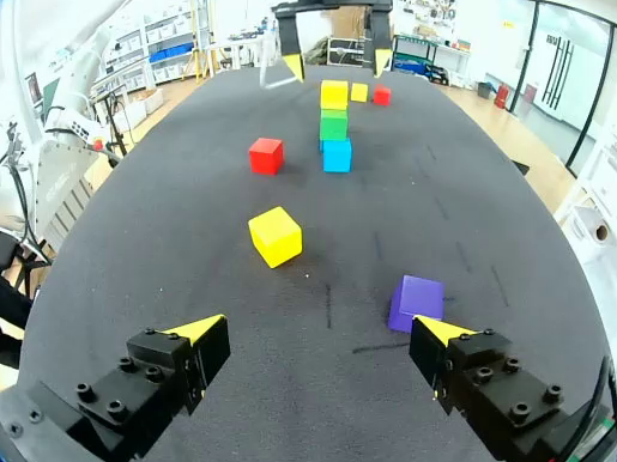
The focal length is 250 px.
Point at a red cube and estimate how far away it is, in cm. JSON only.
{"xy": [266, 152], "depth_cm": 25.8}
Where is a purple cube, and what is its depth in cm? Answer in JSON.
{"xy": [418, 296], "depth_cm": 15.1}
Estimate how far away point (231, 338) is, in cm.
15.6
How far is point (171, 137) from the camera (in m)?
0.351
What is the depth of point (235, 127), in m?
0.362
